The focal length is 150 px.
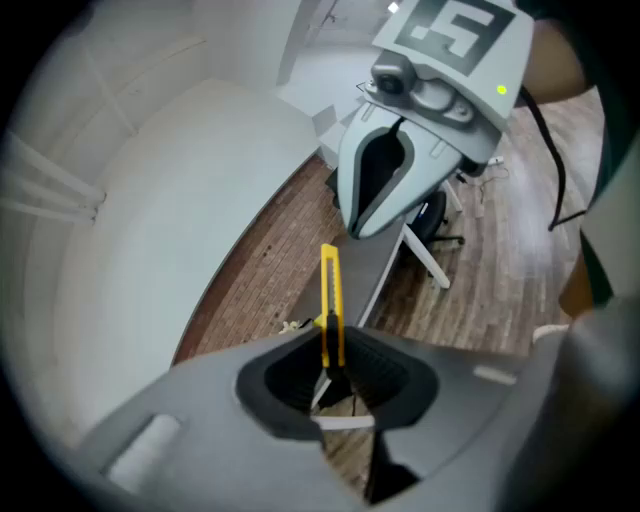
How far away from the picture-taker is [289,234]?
1.321 meters

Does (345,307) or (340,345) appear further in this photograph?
(345,307)

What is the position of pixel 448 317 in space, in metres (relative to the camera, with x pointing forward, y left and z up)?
(0.857, -0.896, -0.455)

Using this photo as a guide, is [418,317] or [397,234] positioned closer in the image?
[397,234]

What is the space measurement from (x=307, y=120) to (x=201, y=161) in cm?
98.8

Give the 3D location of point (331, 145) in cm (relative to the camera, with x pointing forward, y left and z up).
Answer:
(130.0, -7.6, 107.7)

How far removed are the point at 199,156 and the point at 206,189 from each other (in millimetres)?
289

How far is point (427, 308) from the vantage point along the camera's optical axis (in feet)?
3.401

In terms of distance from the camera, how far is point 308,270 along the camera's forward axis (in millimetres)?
1372

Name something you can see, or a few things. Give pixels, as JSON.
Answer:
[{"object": "slim yellow plastic utility knife", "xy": [331, 294]}]

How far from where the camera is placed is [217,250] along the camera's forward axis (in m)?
0.971

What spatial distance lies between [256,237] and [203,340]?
1.021 meters

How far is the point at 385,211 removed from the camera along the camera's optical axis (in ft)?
0.356

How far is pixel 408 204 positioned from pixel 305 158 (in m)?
1.455

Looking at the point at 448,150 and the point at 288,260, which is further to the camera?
the point at 288,260

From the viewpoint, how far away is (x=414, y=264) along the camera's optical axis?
1389 mm

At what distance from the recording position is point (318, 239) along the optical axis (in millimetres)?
1424

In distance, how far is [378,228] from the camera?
11.7cm
